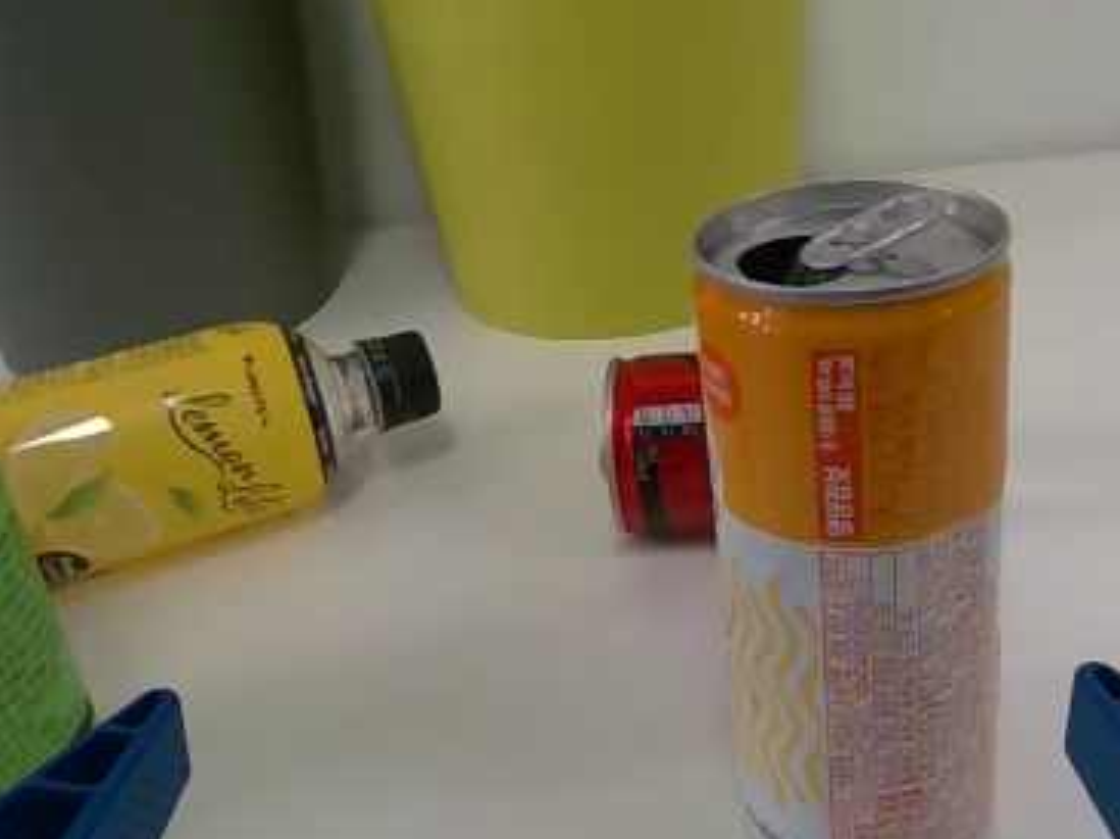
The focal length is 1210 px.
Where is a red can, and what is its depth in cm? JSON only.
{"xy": [656, 466], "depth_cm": 33.2}
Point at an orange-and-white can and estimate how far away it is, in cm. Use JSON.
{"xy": [855, 384], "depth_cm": 18.3}
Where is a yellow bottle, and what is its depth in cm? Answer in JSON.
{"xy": [160, 445], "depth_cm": 35.6}
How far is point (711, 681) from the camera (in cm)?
30.2
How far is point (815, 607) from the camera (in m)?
0.204
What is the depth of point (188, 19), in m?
0.459
